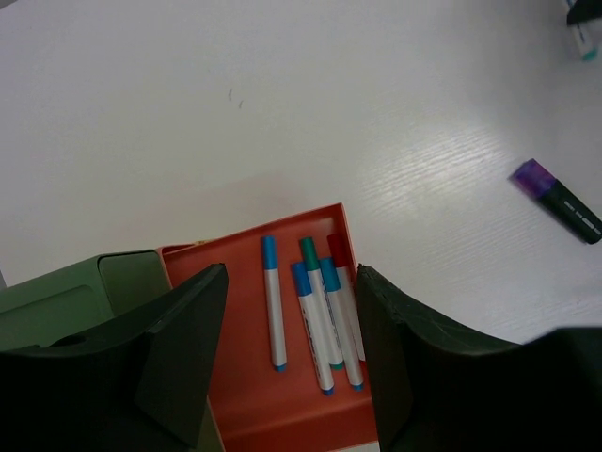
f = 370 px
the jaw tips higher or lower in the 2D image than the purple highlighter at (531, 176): lower
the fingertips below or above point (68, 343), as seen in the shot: above
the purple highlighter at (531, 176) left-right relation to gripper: right
